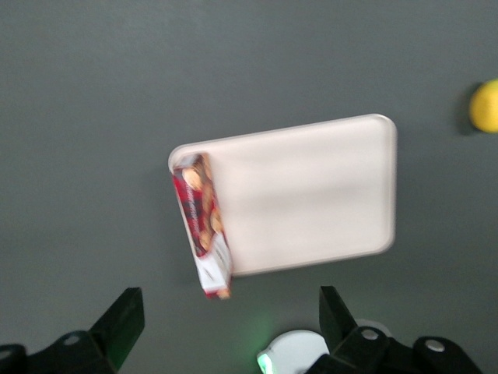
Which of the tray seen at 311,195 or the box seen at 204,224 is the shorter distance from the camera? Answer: The box
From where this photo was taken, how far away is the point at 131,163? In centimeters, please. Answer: Around 49.8 cm
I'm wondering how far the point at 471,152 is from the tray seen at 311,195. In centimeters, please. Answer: Around 28.4 cm
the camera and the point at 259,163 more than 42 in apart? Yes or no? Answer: No
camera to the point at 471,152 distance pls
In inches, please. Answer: Around 20.3 in
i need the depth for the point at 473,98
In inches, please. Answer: Around 19.1 in
